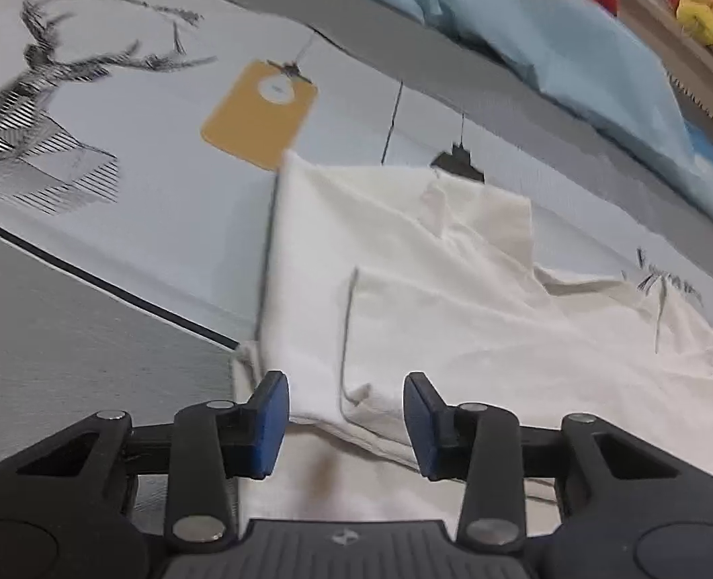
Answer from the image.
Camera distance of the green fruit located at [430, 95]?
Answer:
No green fruit in view, so I can't say.
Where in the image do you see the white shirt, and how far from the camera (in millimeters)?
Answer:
[496, 323], 320 millimetres
